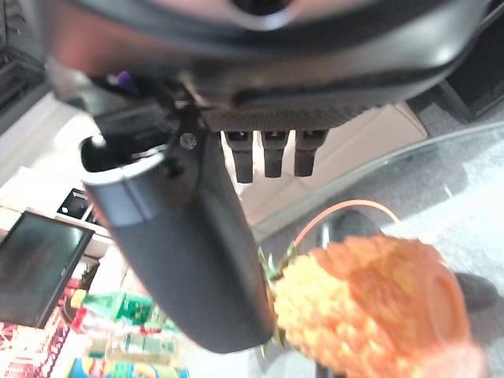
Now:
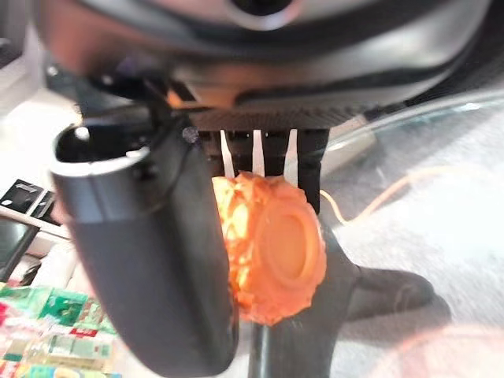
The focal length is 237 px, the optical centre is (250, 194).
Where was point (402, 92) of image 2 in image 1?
on the gripper
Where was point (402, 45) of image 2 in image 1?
on the gripper
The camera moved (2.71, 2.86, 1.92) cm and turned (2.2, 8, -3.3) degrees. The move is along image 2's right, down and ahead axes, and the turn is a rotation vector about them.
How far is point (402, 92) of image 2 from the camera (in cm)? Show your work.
Match in image 1: it moves with the camera, so can't triangulate
Depth ≈ 5.4 cm
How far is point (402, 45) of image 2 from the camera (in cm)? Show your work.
Match in image 1: it moves with the camera, so can't triangulate
Depth ≈ 4.3 cm
